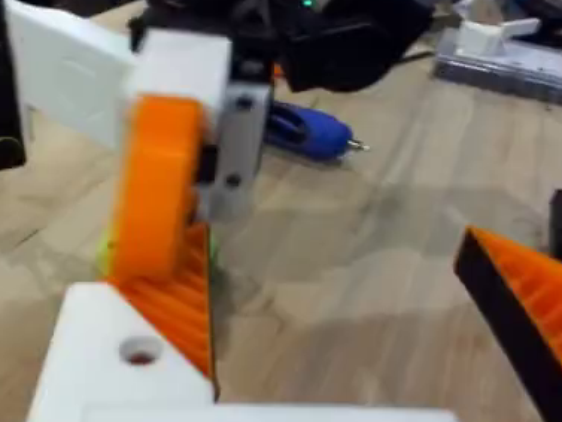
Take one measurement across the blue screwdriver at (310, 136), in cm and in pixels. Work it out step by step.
Physical span ~ 4.8 cm
Edge pixels: (303, 155), (320, 110)
Span in the image = sqrt((320 - 303)**2 + (155 - 110)**2) = 48 px
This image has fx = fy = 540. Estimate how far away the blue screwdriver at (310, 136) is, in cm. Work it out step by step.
Distance = focal length * physical span / span in the image = 540 * 4.8 / 48 = 54.0 cm
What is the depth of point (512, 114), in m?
0.714
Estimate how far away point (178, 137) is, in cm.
17.2
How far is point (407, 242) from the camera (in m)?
0.472
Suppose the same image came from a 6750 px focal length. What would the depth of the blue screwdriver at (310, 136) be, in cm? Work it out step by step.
Distance = focal length * physical span / span in the image = 6750 * 4.8 / 48 = 675.0 cm
